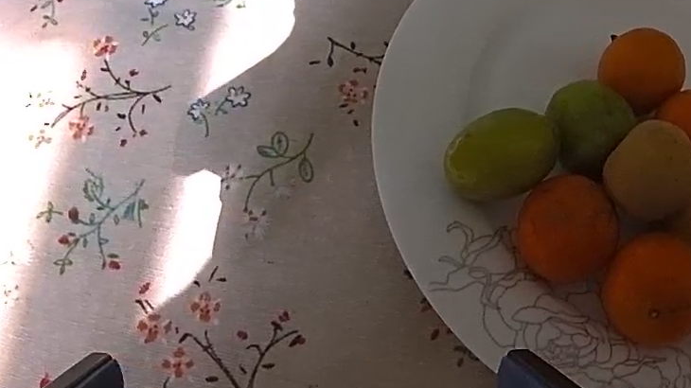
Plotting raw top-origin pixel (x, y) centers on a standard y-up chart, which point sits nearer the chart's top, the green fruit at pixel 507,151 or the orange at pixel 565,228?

the orange

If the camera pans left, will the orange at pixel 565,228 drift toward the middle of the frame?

no

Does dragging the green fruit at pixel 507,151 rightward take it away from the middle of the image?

yes

